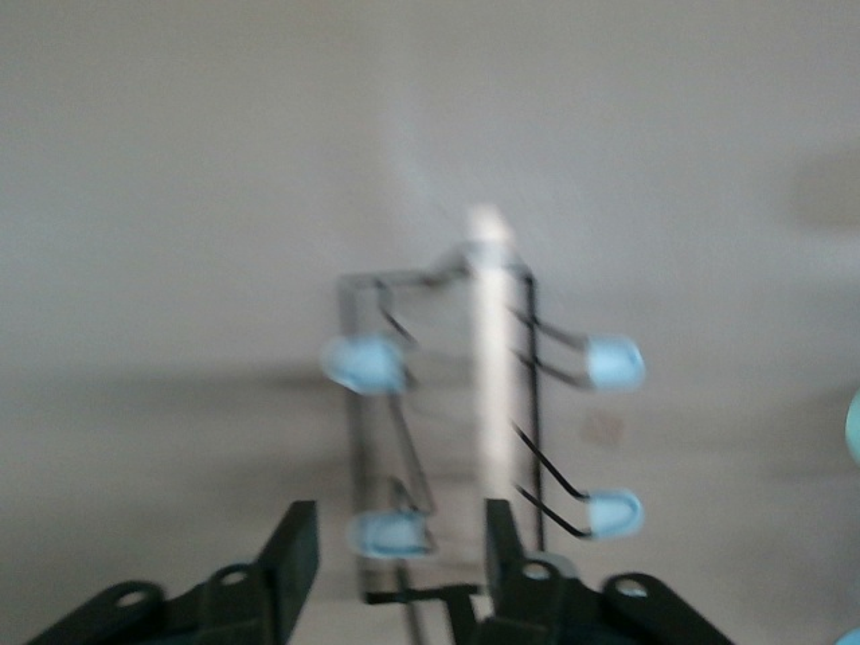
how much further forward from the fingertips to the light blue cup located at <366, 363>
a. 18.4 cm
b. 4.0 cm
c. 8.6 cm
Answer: a
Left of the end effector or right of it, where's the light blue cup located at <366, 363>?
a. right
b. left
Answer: b
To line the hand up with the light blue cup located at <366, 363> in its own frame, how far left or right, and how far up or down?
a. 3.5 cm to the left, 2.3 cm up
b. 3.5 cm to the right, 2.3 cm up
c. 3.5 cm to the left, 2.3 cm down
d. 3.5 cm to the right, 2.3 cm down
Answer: a
